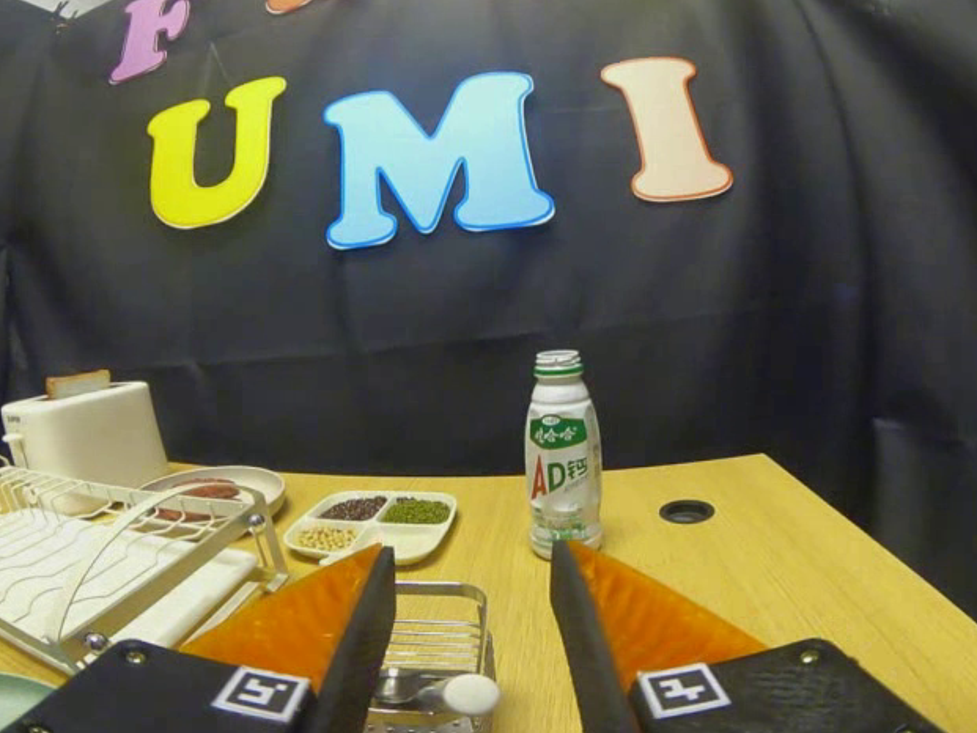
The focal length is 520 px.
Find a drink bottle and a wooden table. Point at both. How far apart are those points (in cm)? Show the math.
Drink bottle: pixel (564, 453), depth ≈ 38.0 cm
Wooden table: pixel (847, 611), depth ≈ 24.1 cm
Difference in the image plane ≈ 22.0 cm
Depth difference = 38.0 - 24.1 = 13.9 cm
Distance = √(difference in the image plane² + depth difference²) = √(22.0² + 13.9²) = 26.0 cm
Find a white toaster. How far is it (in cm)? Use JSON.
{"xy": [87, 430], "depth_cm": 47.8}
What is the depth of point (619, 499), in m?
0.526
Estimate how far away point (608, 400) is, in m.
0.729
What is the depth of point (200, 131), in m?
0.779
